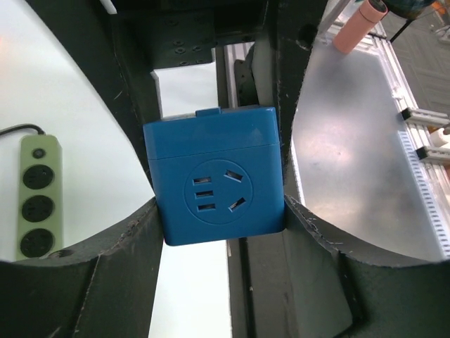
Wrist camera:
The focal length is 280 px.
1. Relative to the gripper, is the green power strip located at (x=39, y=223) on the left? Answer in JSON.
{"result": true}
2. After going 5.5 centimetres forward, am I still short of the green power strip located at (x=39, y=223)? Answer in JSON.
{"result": true}
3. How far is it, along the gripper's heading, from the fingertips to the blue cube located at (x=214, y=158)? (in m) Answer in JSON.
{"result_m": 0.007}
